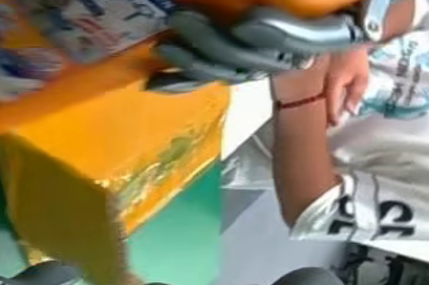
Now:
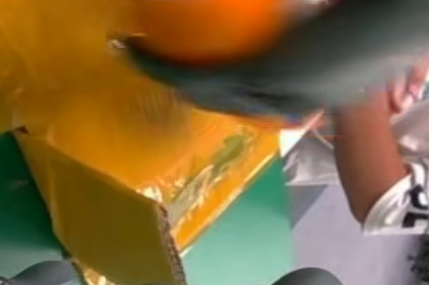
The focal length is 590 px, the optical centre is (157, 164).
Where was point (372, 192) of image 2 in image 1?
[303, 199]
